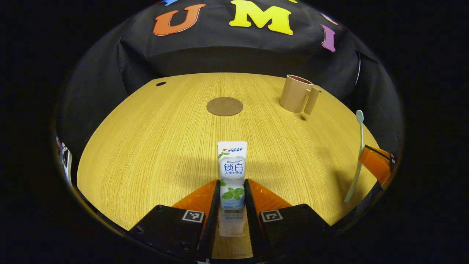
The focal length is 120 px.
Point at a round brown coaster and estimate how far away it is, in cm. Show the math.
Pixel: (224, 106)
Edge pixels: (206, 106), (243, 106)
Span in the image = 243 − 206 = 37 px
Physical span ≈ 9.3 cm
Distance from the camera = focal length × physical span ÷ span in the image = 120 × 9.3 ÷ 37 = 30.2 cm
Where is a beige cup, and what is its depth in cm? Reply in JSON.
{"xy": [295, 93], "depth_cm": 23.6}
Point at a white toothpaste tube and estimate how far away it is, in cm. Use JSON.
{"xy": [232, 175], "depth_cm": 12.9}
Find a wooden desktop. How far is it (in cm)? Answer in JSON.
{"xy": [154, 146], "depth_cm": 18.0}
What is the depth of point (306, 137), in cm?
21.6
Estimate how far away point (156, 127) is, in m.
0.219
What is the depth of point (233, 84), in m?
0.412
